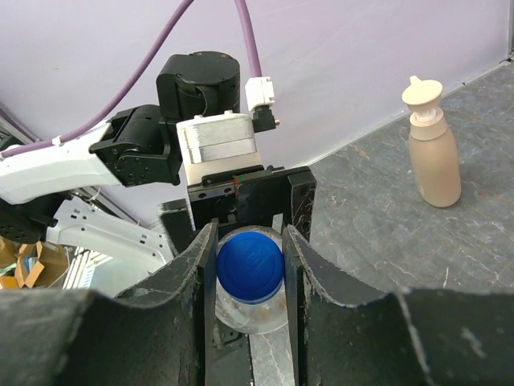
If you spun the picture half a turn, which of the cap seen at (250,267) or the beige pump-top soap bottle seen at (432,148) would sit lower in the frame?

the beige pump-top soap bottle

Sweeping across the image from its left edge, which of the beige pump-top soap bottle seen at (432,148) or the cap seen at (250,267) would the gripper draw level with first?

the cap

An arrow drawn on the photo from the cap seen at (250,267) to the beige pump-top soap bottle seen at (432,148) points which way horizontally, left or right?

right

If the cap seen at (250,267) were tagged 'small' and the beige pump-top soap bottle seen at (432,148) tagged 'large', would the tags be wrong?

no

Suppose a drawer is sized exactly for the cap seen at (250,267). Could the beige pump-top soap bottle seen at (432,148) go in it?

no

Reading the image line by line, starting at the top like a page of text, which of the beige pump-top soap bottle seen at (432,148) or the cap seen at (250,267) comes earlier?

the beige pump-top soap bottle

